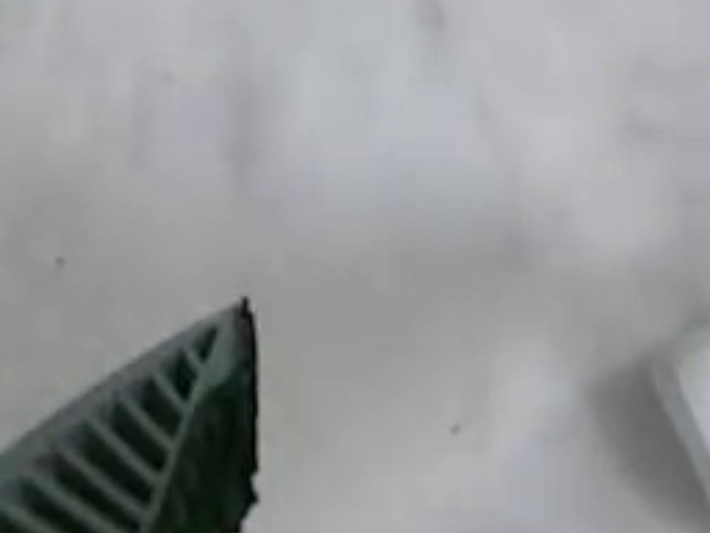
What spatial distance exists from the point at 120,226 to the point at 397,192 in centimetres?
3.4

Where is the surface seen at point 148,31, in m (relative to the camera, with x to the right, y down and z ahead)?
(-0.026, -0.029, 0.153)

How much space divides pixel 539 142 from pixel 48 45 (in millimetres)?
62

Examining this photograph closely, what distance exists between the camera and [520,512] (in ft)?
0.490

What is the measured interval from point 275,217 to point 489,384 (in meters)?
0.032

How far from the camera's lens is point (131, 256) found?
0.153 meters

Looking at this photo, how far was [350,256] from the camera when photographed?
5.94 inches

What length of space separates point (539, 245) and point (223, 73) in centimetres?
4.3

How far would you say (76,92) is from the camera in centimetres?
15.4

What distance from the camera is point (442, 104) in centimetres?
14.9

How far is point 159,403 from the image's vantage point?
111mm

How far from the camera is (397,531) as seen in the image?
0.151 metres

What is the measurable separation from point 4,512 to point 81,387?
5.9 centimetres

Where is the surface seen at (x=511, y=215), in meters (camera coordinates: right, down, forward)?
(0.018, -0.006, 0.149)

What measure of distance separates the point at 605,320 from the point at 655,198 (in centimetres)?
1.5

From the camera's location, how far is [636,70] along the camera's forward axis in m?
0.147

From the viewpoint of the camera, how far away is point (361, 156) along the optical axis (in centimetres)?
15.0

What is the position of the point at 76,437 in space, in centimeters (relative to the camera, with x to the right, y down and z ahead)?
(-2.3, 1.4, 10.4)
